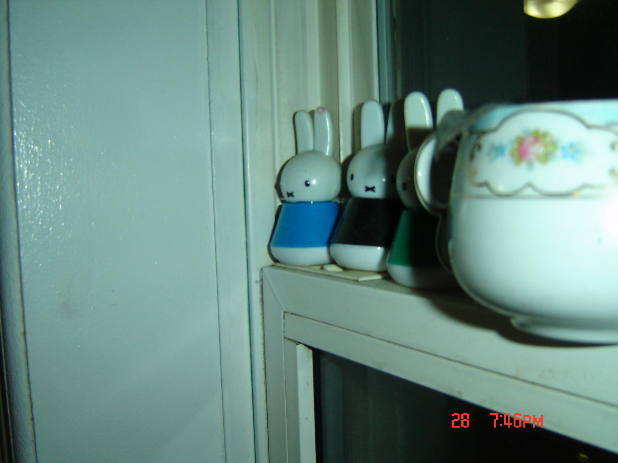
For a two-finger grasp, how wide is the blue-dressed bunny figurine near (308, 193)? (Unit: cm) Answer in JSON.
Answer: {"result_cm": 3.4}
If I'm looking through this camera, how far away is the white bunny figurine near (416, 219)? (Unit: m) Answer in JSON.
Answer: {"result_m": 0.281}
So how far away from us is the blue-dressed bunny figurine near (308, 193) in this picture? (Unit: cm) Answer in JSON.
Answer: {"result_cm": 34.0}
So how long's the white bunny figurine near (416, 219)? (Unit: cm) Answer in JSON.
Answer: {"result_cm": 9.7}
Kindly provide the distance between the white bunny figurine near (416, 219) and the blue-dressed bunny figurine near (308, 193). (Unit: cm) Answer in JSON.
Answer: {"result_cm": 8.2}
